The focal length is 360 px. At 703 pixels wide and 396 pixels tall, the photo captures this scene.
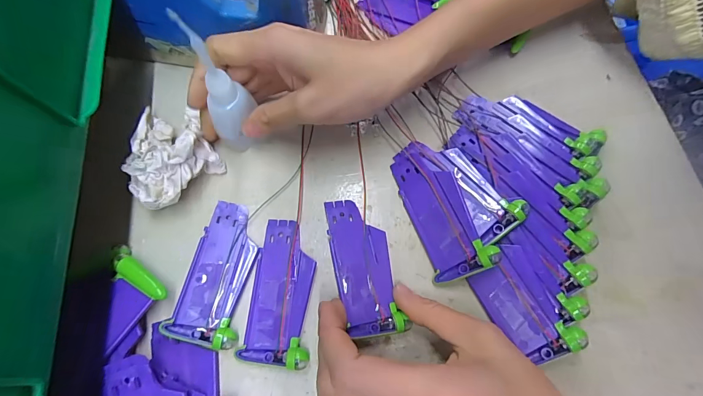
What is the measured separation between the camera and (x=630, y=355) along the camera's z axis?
0.700ft

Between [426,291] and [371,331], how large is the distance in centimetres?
4.5

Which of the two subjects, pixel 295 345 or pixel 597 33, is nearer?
pixel 295 345

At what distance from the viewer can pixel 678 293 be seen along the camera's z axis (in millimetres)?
225

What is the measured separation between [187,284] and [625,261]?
0.933 ft

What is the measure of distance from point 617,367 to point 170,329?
0.27 metres

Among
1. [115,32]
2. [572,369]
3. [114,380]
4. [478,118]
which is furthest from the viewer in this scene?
[115,32]

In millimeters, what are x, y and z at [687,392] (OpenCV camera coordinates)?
(195, 113, 207)

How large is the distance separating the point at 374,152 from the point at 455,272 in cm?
10.4

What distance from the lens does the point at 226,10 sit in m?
0.25

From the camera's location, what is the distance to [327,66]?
0.21 metres

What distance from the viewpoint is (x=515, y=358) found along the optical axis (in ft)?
0.58

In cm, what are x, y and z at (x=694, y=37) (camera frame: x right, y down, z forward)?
(22.7, -10.6, 23.6)

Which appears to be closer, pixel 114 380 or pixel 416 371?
pixel 416 371

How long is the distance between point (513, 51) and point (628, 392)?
0.25 m

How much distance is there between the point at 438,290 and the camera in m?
0.23

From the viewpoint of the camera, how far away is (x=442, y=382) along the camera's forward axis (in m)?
0.15

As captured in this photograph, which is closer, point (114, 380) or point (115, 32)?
point (114, 380)

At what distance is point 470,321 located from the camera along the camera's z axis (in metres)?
0.19

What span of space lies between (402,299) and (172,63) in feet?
0.86

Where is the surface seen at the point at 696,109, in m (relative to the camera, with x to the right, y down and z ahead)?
(0.315, -0.080, 0.325)

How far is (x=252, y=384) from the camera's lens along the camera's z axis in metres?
0.21

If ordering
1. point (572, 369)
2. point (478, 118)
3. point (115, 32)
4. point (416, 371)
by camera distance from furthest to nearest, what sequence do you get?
point (115, 32) > point (478, 118) > point (572, 369) > point (416, 371)
